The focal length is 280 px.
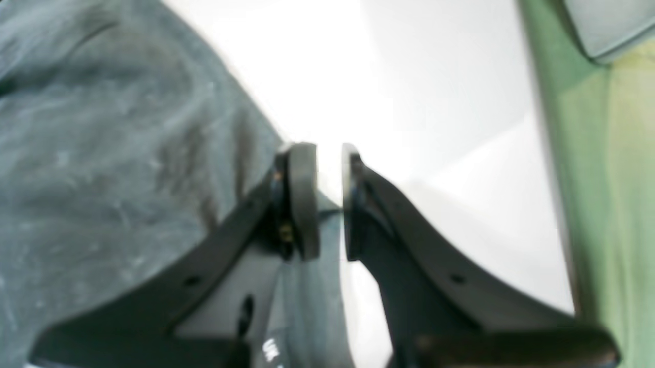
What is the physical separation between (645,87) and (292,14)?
0.266 meters

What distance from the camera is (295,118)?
161 millimetres

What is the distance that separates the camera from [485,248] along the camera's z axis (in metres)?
0.165

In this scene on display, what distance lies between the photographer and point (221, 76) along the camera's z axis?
0.155 metres

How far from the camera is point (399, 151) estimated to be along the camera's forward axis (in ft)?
0.551

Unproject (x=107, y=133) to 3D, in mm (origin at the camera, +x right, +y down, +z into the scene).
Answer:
(-113, -26, 143)

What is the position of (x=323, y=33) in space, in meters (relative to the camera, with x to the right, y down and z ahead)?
(-0.003, -0.094, 0.175)

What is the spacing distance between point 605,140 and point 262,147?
231 millimetres

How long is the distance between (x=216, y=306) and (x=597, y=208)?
0.234 meters

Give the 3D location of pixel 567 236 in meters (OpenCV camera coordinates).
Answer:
(0.151, 0.033, 0.175)

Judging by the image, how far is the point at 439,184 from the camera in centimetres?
16.8

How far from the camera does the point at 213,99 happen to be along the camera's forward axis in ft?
0.493

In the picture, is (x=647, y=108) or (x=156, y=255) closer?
(x=156, y=255)

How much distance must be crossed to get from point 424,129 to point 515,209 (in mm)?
75

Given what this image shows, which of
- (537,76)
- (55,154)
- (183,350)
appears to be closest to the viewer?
(183,350)

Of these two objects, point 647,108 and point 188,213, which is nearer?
point 188,213

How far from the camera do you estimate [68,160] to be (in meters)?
0.137

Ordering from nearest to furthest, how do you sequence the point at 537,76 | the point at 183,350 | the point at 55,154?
the point at 183,350, the point at 55,154, the point at 537,76

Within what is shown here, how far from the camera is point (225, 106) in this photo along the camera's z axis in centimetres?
15.1

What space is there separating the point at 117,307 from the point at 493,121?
0.681 ft

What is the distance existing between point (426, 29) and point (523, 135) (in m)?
0.097

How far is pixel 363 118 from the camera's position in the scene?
16.8 centimetres
